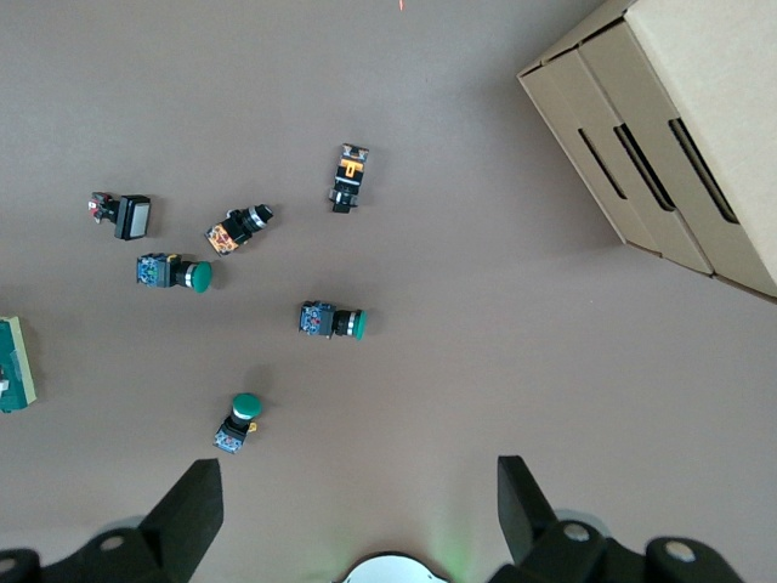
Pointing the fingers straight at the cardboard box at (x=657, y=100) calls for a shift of 0.189m right and 0.170m up.
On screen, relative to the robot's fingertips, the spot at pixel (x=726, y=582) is lower.
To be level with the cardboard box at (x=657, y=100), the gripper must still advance 0.164m.
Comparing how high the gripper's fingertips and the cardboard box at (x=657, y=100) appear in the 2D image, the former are lower.
